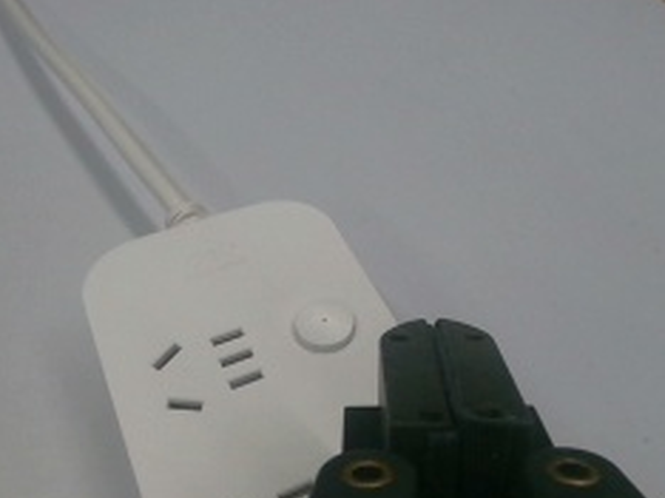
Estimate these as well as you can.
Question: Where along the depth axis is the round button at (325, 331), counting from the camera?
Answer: 0.146 metres

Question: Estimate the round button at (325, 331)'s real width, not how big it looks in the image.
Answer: 0.014 metres

